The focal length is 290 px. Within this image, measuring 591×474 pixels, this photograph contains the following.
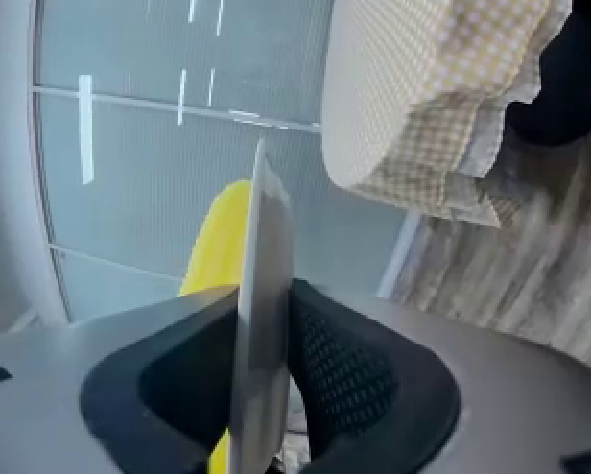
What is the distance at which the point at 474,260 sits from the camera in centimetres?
115.7

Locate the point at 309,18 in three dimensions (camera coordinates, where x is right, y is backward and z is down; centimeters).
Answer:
(7.9, -102.3, -94.0)

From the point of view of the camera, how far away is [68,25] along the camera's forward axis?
0.948 m

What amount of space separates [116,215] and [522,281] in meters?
1.961

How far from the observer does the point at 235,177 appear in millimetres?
1439

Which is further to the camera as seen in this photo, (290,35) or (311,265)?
(311,265)

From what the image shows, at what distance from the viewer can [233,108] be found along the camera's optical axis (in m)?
1.244

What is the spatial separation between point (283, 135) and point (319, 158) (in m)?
0.217

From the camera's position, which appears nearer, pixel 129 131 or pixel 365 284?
pixel 129 131

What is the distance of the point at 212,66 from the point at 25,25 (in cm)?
116.1

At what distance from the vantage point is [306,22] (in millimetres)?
1033

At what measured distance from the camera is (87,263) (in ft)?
5.826

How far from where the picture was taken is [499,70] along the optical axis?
0.849 ft

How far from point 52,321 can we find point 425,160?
3.009 meters

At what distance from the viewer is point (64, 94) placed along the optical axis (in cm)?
114.9

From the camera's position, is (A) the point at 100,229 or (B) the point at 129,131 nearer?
(B) the point at 129,131

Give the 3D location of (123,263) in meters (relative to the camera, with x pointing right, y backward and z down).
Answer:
(-1.095, -1.758, 0.225)
